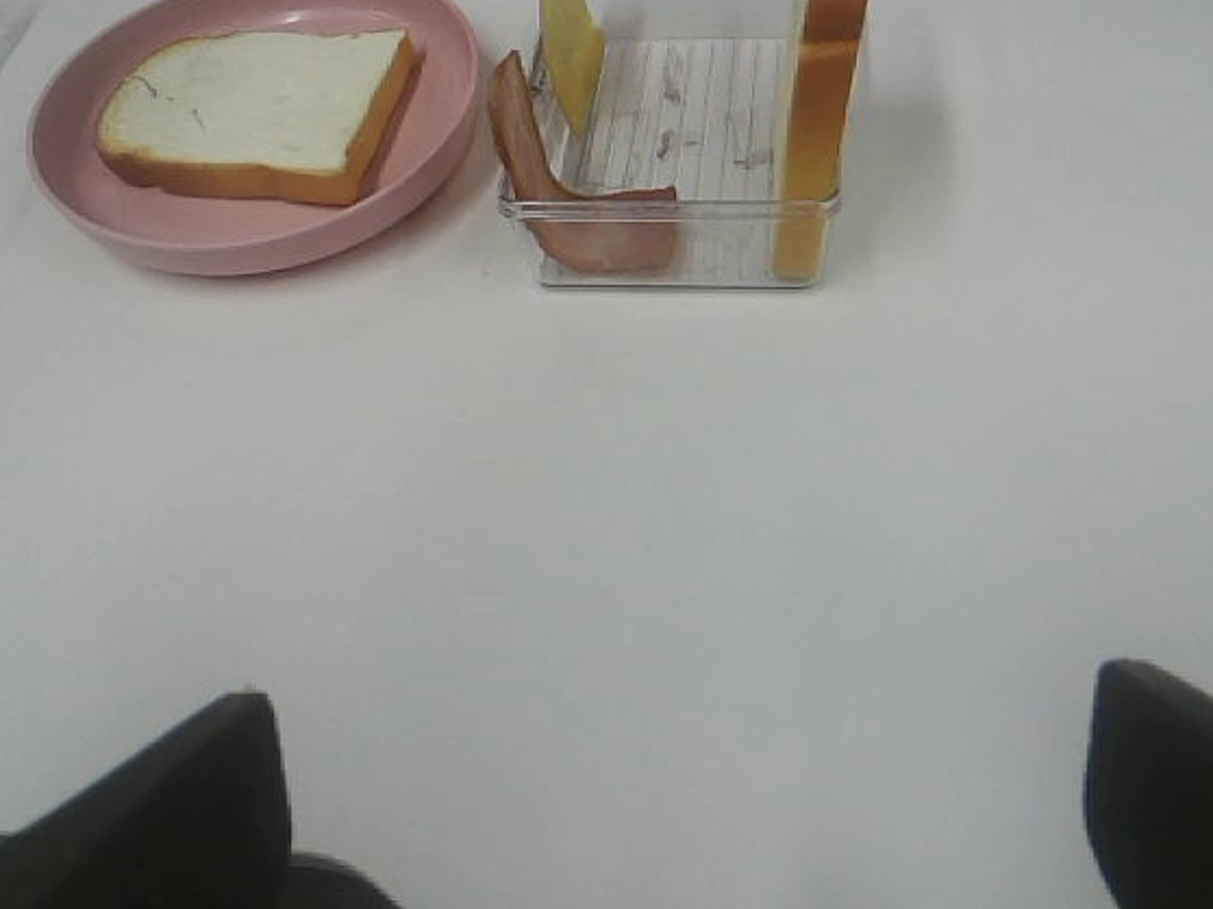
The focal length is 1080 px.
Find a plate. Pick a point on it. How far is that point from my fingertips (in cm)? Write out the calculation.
Where the fingertips would meet: pixel (672, 752), depth ≈ 12.0 cm
Plate: pixel (164, 231), depth ≈ 47.7 cm
Ahead = object depth - fingertip depth = 47.7 - 12.0 = 35.7 cm
Right of the fingertips ≈ -22.0 cm
Down from the fingertips ≈ -13.5 cm
Distance = √(ahead² + right² + down²) = √(35.7² + (-22.0)² + (-13.5)²) = 44.1 cm
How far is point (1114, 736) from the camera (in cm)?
11.3
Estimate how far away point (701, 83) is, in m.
0.524
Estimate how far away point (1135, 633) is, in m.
0.348
